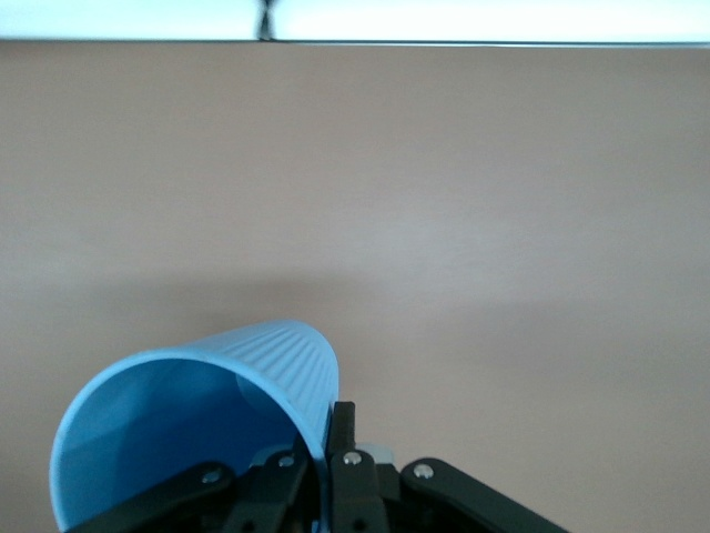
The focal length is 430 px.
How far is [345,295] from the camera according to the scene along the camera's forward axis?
403mm

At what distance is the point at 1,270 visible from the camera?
40.1cm

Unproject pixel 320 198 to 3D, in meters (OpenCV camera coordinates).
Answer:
(-0.035, -0.065, 0.403)

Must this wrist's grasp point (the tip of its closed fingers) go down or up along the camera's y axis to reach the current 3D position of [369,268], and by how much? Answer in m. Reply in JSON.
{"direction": "up", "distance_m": 0.060}

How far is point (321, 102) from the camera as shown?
0.402 metres

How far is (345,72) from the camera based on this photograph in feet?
1.320

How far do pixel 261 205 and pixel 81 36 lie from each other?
9.22 inches

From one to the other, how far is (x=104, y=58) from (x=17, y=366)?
0.303 metres

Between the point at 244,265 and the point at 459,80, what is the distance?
0.267 metres

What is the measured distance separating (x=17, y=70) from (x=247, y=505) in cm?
48.9

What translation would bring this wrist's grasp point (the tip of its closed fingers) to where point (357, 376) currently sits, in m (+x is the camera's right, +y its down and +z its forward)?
(0.011, 0.042, 0.240)

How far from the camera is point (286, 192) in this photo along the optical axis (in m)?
0.402

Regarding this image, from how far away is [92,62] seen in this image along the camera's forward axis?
0.401 meters

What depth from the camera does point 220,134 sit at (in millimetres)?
402

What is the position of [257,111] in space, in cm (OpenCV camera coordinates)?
(-9.4, -14.7, 40.2)

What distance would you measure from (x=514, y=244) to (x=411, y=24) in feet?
0.745

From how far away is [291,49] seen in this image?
40.2cm

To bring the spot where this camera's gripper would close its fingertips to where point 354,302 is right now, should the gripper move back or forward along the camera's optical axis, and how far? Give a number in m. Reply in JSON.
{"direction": "forward", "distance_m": 0.240}

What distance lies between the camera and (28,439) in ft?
1.319

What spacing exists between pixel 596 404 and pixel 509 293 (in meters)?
0.135

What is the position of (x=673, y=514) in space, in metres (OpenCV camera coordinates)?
(0.301, 0.234, 0.406)

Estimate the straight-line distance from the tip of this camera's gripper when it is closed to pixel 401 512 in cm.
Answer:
6.1
